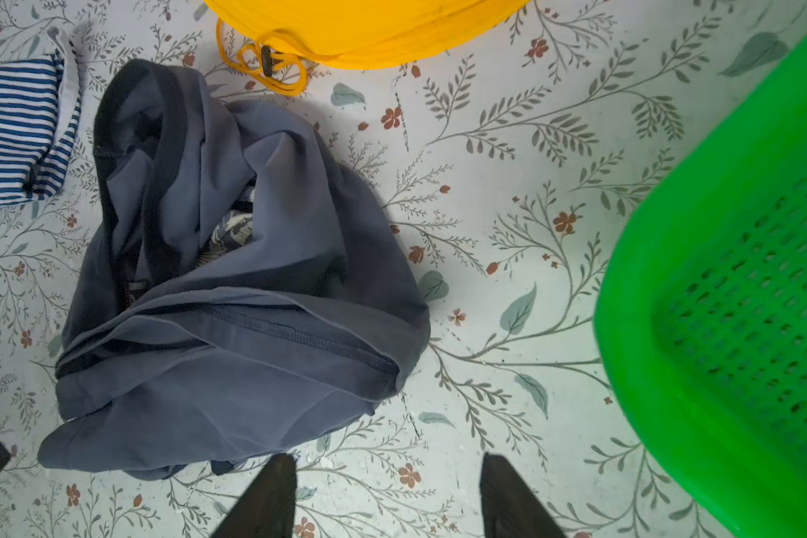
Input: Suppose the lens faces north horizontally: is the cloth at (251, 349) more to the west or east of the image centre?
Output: west
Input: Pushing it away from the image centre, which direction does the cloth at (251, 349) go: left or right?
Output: left
